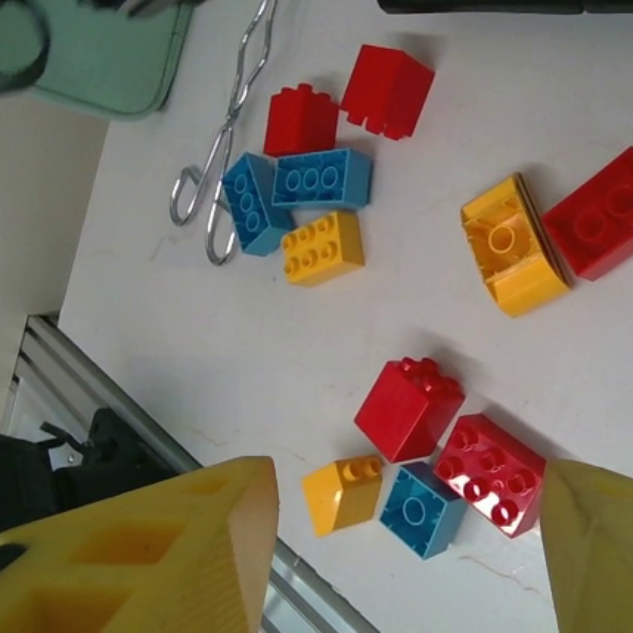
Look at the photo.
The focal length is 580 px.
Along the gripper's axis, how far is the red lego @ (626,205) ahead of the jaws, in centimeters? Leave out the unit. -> 15.3
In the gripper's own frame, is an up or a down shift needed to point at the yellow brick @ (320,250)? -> down
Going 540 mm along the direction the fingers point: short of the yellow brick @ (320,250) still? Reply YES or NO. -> NO
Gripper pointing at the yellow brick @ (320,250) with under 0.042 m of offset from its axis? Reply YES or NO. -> NO
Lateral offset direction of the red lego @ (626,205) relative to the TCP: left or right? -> right
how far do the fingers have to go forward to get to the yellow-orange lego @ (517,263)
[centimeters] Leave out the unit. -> 16.4
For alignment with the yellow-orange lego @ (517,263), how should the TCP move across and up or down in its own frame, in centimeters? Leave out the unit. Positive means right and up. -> 4.8, -3.7
